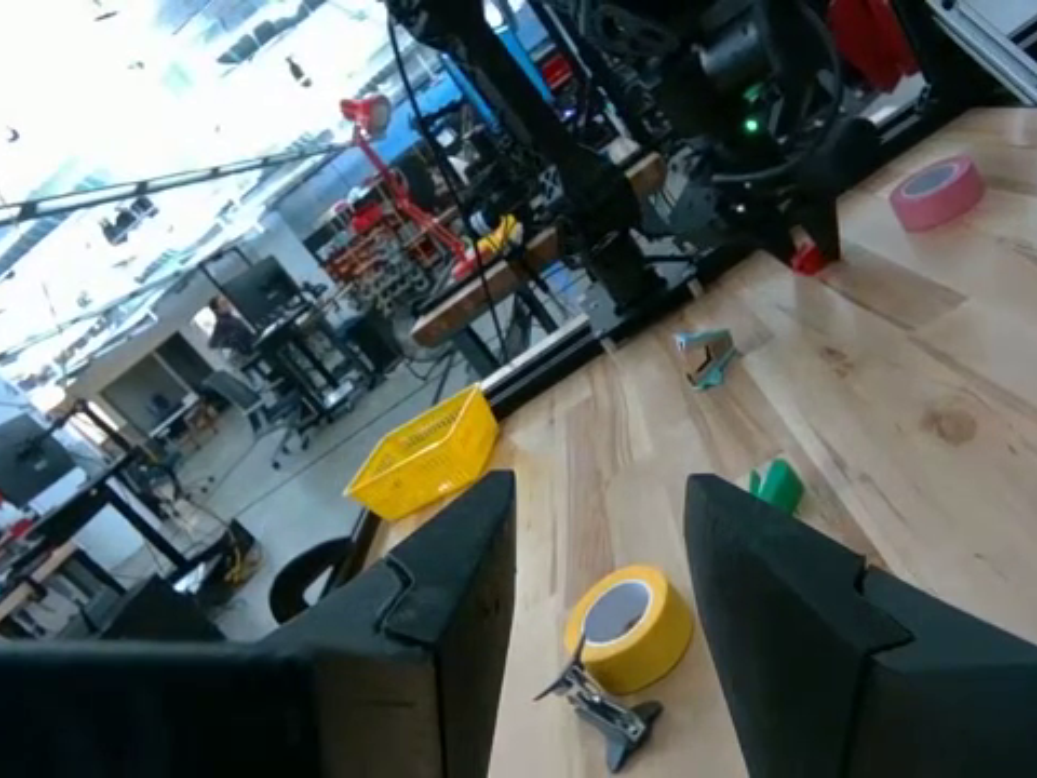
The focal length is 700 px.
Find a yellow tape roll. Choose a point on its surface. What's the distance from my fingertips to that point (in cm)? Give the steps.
Where the fingertips would meet: at (612, 519), depth ≈ 11.0 cm
Yellow tape roll: at (631, 614), depth ≈ 35.0 cm
Ahead = object depth - fingertip depth = 35.0 - 11.0 = 24.0 cm
Right of the fingertips ≈ 3.2 cm
Down from the fingertips ≈ 9.0 cm
Straight-line distance = sqrt(ahead^2 + right^2 + down^2) = sqrt(24.0^2 + 3.2^2 + 9.0^2) = 25.8 cm
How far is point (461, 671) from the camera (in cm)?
6.6
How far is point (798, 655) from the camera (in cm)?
7.1
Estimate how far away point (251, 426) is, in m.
4.391
